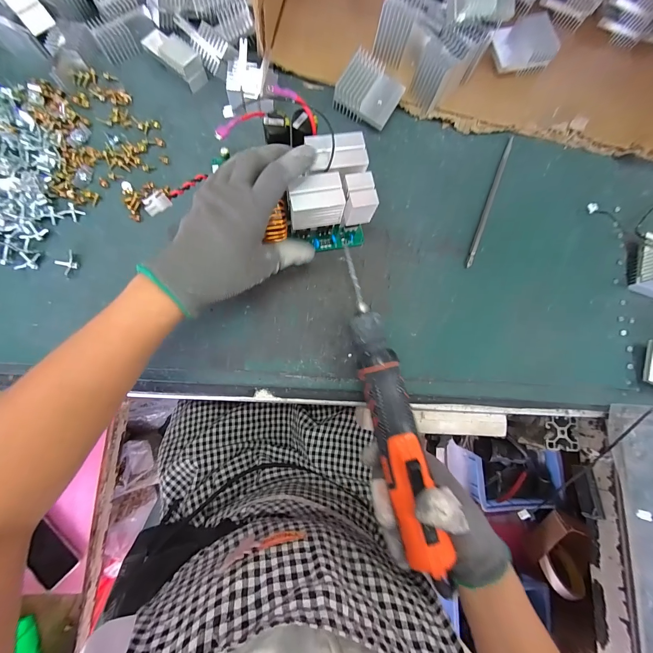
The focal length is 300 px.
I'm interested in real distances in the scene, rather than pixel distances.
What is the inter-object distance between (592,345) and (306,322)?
320 mm

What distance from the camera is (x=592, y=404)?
1.099 ft

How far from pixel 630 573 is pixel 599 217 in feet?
1.264

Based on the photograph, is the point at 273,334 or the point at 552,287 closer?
the point at 273,334

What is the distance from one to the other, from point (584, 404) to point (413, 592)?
10.45 inches

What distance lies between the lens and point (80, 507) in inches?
24.75

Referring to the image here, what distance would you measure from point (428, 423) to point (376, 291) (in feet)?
0.563

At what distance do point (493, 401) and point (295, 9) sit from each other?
518 millimetres

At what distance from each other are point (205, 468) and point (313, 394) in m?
0.253

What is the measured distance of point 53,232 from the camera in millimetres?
304

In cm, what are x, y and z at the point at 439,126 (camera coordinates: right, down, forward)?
(13.8, -24.5, 37.0)

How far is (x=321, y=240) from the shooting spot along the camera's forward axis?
32.9cm

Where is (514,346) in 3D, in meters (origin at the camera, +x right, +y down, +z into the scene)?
(0.199, 0.021, 0.321)

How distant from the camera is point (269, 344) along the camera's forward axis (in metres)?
0.310

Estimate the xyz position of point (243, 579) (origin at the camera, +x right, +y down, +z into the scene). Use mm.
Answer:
(-63, 192, 229)

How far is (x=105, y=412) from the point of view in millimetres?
216

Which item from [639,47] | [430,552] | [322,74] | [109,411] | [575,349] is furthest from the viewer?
[639,47]

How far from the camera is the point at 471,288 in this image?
0.335 meters

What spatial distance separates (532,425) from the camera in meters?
0.373

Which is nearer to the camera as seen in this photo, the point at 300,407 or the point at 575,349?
the point at 575,349

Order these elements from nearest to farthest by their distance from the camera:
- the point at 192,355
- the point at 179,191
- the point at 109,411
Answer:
the point at 109,411
the point at 179,191
the point at 192,355

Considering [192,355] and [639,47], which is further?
[639,47]

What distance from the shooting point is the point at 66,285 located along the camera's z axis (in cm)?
29.9
